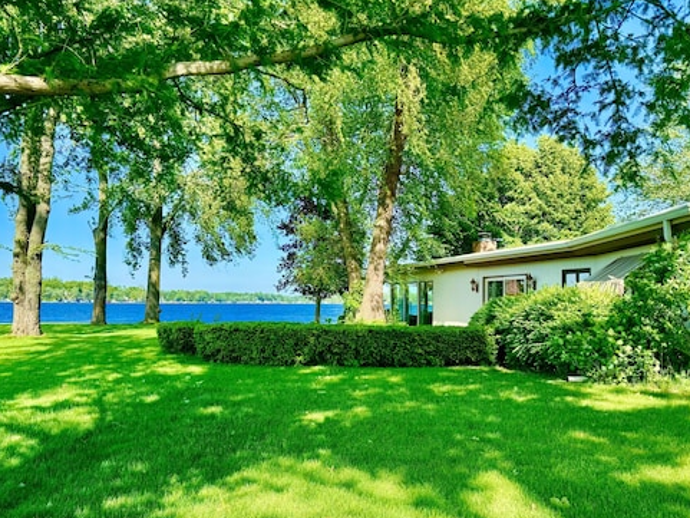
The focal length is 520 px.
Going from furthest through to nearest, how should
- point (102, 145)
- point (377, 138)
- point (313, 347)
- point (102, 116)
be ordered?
point (377, 138) > point (313, 347) > point (102, 145) > point (102, 116)

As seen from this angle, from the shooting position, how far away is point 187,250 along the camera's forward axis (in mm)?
28640

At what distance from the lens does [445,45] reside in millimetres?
3344

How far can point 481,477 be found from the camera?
4.14 m

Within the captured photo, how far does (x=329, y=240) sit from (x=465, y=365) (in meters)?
11.6

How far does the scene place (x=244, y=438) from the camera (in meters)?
5.36

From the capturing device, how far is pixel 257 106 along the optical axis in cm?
667

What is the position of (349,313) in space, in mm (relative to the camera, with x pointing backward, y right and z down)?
(-17925, 145, 1899)

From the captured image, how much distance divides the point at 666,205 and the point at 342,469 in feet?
92.3

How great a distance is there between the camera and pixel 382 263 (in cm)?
1672

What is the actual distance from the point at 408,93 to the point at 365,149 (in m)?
3.10

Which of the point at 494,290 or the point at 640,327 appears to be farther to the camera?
the point at 494,290

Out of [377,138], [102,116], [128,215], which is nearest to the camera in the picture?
[102,116]

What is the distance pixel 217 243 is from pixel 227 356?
14.1 meters

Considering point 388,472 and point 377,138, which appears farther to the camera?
point 377,138

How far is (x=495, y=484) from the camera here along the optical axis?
3.98m

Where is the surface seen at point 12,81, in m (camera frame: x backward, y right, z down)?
(-2.55, -1.60, -0.85)

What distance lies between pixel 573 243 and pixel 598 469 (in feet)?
34.3

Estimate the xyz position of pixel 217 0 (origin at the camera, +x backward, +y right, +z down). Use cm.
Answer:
(-455, -108, -218)

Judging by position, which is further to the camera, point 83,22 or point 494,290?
point 494,290

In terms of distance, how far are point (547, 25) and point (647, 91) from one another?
1.24 m

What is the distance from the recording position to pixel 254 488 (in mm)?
3901

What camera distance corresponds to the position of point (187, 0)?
4383mm
